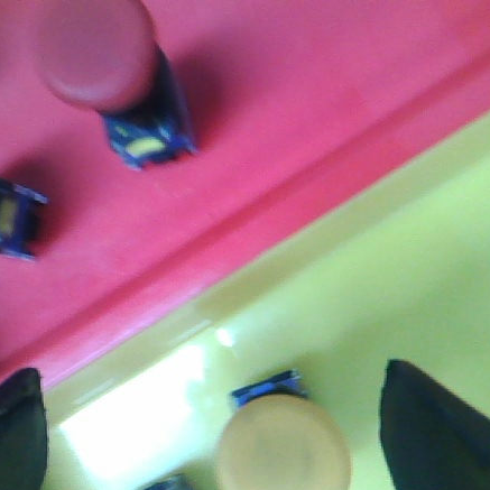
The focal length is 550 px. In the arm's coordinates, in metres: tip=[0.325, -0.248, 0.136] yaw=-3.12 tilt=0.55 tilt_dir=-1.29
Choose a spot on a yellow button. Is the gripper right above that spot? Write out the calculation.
Yellow button: pixel (283, 453)
Spot straight below the gripper: (249, 390)
Gap right in the picture ≈ 0.010 m
Gap up in the picture ≈ -0.017 m
Picture right, in the arm's axes = (cos(yaw), sin(yaw)) = (cos(-3.12), sin(-3.12)) = (-1.000, -0.022)
Picture up, in the arm's axes = (-sin(yaw), cos(yaw)) = (0.022, -1.000)
Move = gap right × picture right + gap up × picture up = 0.010 × (-1.000, -0.022) + (-0.017) × (0.022, -1.000) = (-0.010, 0.017) m
Goal = tip + move = (0.325, -0.248) + (-0.010, 0.017) = (0.315, -0.231) m
Distance to move = √((-0.010)² + 0.017²) = 0.01972 m
Lined up (within 0.02 m)? 0.01972 < 0.02, so yes
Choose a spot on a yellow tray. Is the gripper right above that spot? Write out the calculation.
Yellow tray: pixel (442, 271)
Spot straight below the gripper: (249, 390)
Gap right in the picture ≈ 0.072 m
Gap up in the picture ≈ 0.040 m
Picture right, in the arm's axes = (cos(yaw), sin(yaw)) = (cos(-3.12), sin(-3.12)) = (-1.000, -0.022)
Picture up, in the arm's axes = (-sin(yaw), cos(yaw)) = (0.022, -1.000)
Move = gap right × picture right + gap up × picture up = 0.072 × (-1.000, -0.022) + 0.040 × (0.022, -1.000) = (-0.071, -0.042) m
Goal = tip + move = (0.325, -0.248) + (-0.071, -0.042) = (0.254, -0.290) m
Distance to move = √((-0.071)² + (-0.042)²) = 0.082 m
Lined up (within 0.02 m)? 0.082 ≥ 0.02, so no
